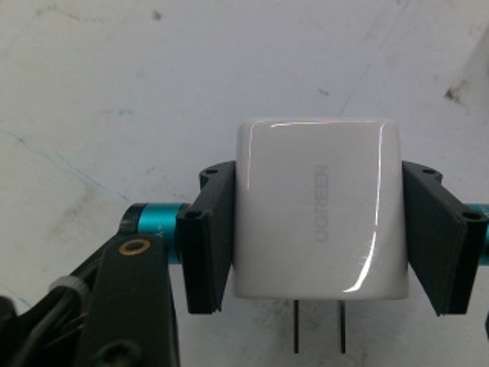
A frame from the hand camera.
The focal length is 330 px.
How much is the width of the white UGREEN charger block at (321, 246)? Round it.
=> 5 cm
